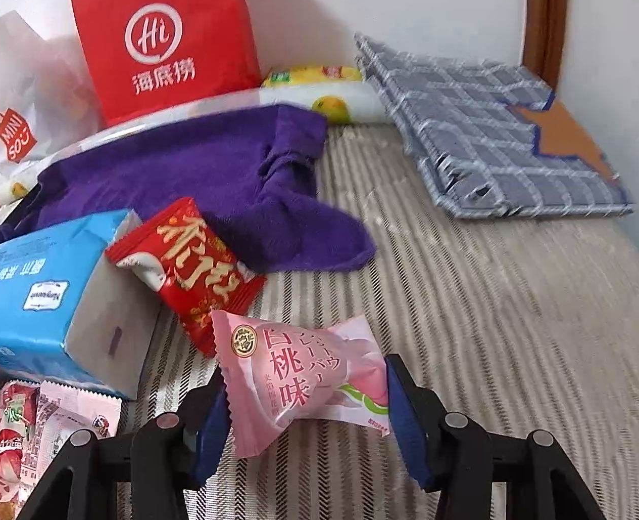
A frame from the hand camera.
Question: For this photo, is the point at (175, 408) or the point at (385, 50) closer to the camera?
Answer: point at (175, 408)

Question: what is distance between the point at (385, 50) and the point at (175, 408)
In cm, please.
Answer: 37.8

Question: How far from the point at (500, 149) is the point at (254, 292) in cm?
Answer: 22.9

Question: Range to the point at (254, 292) in cm?
Answer: 16.2

Question: need distance the point at (190, 355) to the point at (418, 180)
In cm, please.
Answer: 21.0

Question: Where along the depth axis is the point at (418, 180), counting from the camera in cm?
Answer: 24.2

Question: Looking at this photo, would you say the point at (477, 354) is nearer to the camera than the point at (500, 149)? Return a boolean.
Answer: True

